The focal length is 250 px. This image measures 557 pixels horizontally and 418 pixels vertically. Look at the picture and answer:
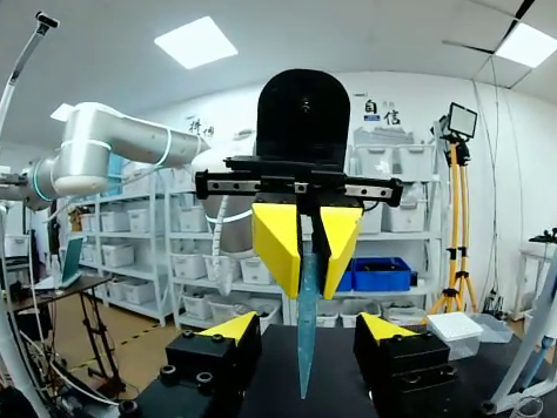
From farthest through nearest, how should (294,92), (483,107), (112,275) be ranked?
(112,275) > (483,107) > (294,92)

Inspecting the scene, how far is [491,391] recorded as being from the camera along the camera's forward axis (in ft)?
0.70

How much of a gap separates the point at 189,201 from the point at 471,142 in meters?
3.07

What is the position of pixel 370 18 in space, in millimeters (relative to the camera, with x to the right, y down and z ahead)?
(661, -1547, 1438)

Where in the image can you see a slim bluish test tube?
(304,328)

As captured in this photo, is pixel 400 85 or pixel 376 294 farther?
pixel 400 85

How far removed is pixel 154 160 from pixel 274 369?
1.802ft

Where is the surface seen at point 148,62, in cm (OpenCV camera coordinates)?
(-138.0, -150.7, 197.0)

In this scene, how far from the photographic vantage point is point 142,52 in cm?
177.7

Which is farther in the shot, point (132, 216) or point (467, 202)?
point (132, 216)

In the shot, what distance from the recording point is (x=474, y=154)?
1872mm

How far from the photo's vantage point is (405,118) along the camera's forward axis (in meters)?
2.10

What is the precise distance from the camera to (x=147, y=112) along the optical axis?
10.152ft

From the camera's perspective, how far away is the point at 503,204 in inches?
69.22

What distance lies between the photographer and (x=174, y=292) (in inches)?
86.07

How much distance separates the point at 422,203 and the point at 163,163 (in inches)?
62.24

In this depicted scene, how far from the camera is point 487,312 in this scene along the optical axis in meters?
1.67

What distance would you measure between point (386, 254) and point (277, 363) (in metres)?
1.94
